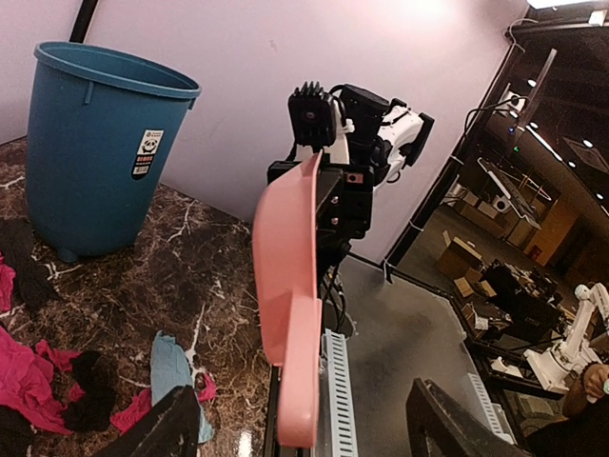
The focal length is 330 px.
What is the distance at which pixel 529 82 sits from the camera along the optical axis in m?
0.600

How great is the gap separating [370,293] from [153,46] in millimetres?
781

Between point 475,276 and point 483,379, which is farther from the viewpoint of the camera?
point 475,276

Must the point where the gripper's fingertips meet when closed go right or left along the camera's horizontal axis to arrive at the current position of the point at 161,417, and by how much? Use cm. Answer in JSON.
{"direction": "left", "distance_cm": 3.7}

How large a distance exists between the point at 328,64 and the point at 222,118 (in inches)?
10.89

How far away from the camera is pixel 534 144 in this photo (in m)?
3.417

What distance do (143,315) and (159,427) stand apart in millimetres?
372

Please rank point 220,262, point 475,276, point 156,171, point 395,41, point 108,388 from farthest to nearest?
point 475,276 > point 395,41 > point 220,262 > point 156,171 > point 108,388

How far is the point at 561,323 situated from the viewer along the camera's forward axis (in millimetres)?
2841

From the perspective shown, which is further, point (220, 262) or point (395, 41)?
point (395, 41)

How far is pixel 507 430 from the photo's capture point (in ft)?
1.579

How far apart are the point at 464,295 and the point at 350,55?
10.456 feet

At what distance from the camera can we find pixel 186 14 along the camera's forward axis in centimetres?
61.4

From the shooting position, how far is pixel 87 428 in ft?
0.750

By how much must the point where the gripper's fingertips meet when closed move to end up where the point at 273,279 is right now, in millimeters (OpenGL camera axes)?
(-14, 29, -73)

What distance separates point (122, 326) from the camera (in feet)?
1.181

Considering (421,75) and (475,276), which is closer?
(421,75)

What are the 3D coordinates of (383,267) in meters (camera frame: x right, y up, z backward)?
(0.238, -0.102, -0.874)

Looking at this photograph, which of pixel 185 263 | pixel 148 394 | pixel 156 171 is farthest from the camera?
pixel 185 263

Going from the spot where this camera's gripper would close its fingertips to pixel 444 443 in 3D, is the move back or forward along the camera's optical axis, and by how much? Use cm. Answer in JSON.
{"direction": "back", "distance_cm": 2.5}

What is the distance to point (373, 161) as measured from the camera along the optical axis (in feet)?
1.287

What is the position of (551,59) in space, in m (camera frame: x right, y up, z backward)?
(0.521, 0.347, -0.460)

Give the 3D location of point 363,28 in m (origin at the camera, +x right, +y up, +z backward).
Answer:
(0.151, 0.450, -0.624)

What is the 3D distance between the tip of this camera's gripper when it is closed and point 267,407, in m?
0.322

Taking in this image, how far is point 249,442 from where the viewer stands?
1.020 feet

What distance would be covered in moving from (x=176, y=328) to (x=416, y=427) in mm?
379

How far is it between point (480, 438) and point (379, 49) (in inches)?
29.80
